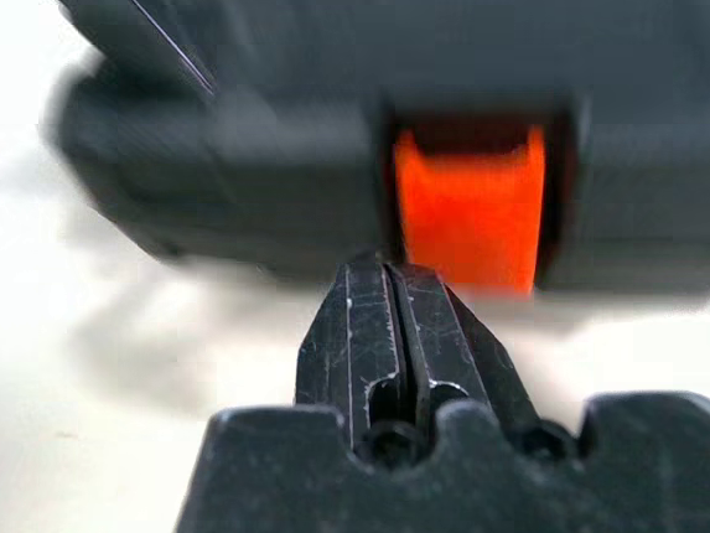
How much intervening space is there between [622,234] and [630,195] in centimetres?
1.0

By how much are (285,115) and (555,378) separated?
8.7cm

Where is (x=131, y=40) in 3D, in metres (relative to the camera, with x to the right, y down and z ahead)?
(-0.054, -0.055, 0.117)

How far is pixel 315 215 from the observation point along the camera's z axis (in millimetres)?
104

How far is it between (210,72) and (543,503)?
4.46 inches

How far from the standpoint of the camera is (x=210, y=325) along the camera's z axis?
0.15 meters

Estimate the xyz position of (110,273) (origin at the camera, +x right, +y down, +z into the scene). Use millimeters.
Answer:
(-83, 2, 165)

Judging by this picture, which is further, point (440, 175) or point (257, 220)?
point (257, 220)

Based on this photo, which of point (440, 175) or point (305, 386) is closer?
point (305, 386)

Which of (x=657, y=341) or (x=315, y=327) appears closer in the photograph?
(x=315, y=327)

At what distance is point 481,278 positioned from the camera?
10.4 centimetres

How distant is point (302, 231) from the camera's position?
109 mm

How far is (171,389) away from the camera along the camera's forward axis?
137mm

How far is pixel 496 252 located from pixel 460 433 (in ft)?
0.18

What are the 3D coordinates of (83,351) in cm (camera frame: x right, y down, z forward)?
(-8.3, 2.6, 14.9)

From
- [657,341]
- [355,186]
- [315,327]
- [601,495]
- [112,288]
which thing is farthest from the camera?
[112,288]

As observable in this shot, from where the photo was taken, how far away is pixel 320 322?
0.248 ft

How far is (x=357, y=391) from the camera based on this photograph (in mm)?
62

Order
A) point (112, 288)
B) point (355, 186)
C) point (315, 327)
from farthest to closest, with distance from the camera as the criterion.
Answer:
point (112, 288) → point (355, 186) → point (315, 327)

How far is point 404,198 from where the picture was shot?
0.310 feet

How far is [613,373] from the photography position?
11.7 cm

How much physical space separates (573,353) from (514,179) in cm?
5.7

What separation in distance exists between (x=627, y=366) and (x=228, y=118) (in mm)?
109
